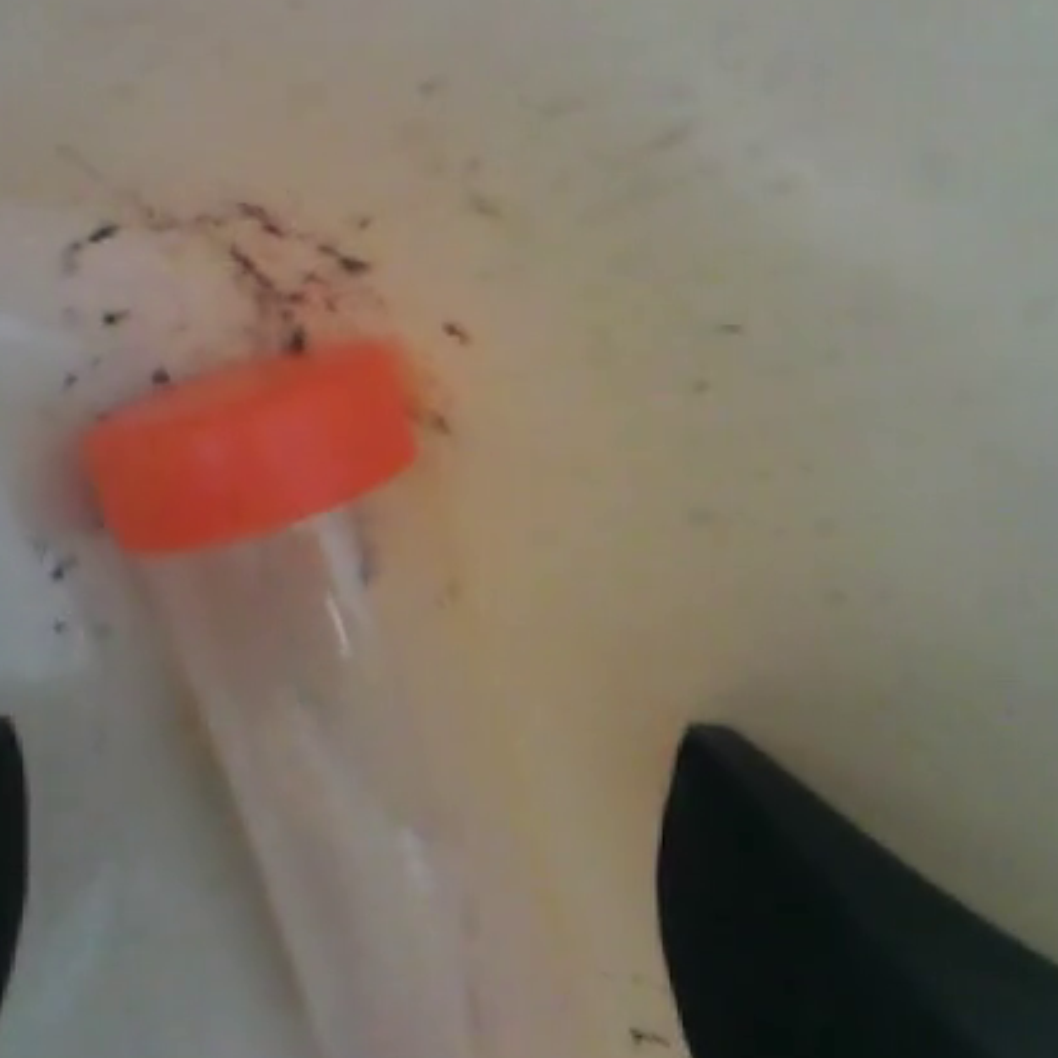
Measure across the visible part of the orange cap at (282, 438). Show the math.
Actual size ≈ 3.3 cm
Opposite edges: (101, 496), (405, 399)
Size in pixels = √((405 − 101)² + (496 − 399)²) = 319 px
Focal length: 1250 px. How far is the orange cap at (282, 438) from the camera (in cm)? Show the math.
Depth = focal length × actual size / size in pixels = 1250 × 3.3 / 319 = 12.9 cm
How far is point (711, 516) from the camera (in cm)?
11.2
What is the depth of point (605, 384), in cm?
11.4
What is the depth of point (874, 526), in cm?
10.0
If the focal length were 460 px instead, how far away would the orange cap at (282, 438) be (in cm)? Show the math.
Depth = focal length × actual size / size in pixels = 460 × 3.3 / 319 = 4.8 cm
